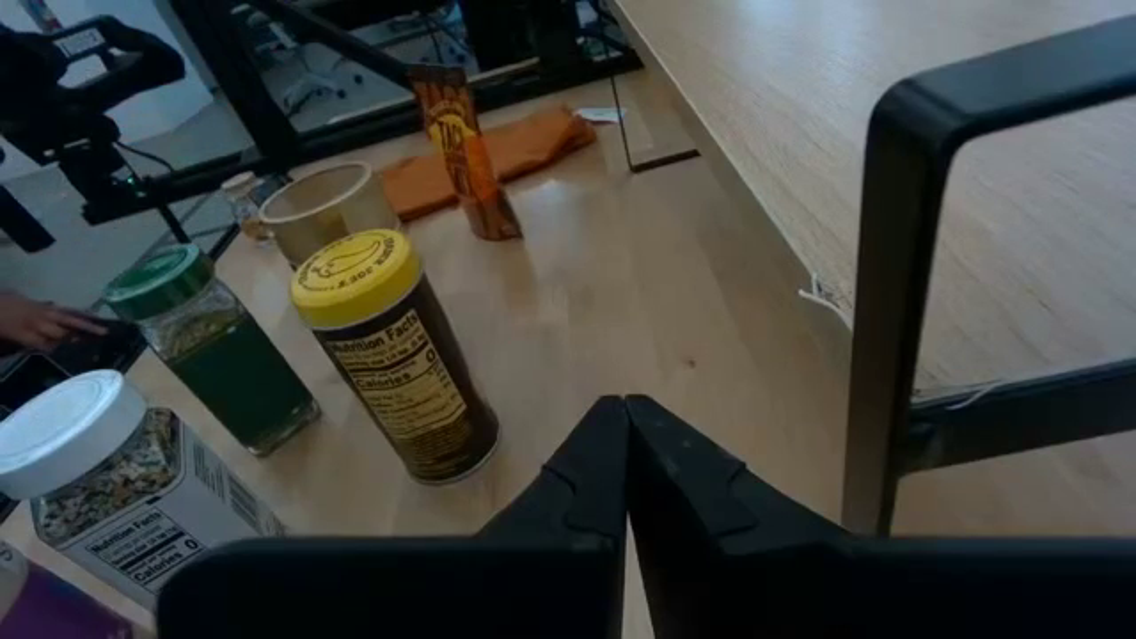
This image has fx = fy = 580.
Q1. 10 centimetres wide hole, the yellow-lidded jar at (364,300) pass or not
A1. yep

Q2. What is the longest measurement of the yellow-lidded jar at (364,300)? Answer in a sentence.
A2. It measures roughly 11.7 centimetres.

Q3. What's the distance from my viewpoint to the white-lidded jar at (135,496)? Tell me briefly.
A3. About 19.0 centimetres.

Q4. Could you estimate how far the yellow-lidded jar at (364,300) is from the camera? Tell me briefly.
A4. 20.5 centimetres, roughly.

